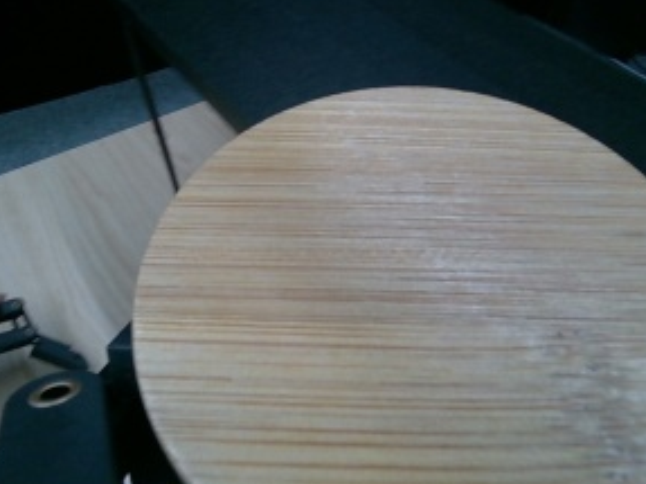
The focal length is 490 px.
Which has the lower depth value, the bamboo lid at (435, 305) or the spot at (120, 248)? bamboo lid at (435, 305)
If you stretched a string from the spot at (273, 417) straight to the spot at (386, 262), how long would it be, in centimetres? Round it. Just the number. 3
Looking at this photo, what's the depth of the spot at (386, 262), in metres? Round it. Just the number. 0.07
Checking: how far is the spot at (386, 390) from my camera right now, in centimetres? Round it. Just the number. 6
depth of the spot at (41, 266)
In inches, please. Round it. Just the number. 19
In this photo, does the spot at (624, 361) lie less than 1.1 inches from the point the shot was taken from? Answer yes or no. No
